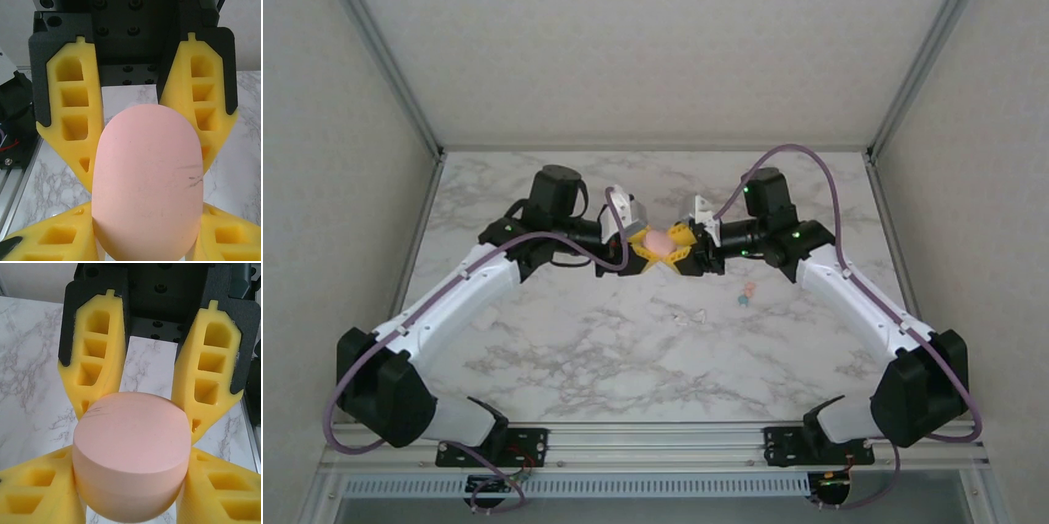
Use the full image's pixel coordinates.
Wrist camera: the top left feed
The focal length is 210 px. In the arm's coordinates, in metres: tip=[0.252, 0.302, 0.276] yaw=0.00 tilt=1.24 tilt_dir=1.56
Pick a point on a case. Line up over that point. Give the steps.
Case: pixel (147, 179)
Going straight down, the gripper lands at: (147, 211)
Gap right in the picture ≈ -0.001 m
Gap up in the picture ≈ 0.000 m
Picture right, in the arm's axes = (cos(yaw), sin(yaw)) = (cos(0.00), sin(0.00)) = (1.000, 0.000)
Picture up, in the arm's axes = (-sin(yaw), cos(yaw)) = (0.000, 1.000)
Move = gap right × picture right + gap up × picture up = -0.001 × (1.000, 0.000) + 0.000 × (0.000, 1.000) = (-0.001, 0.000) m
New position = tip + move = (0.252, 0.302) + (-0.001, 0.000) = (0.251, 0.302) m
Distance to move = √((-0.001)² + 0.000²) = 0.001 m
Lined up already (within 0.02 m)? 0.001 < 0.02, so yes
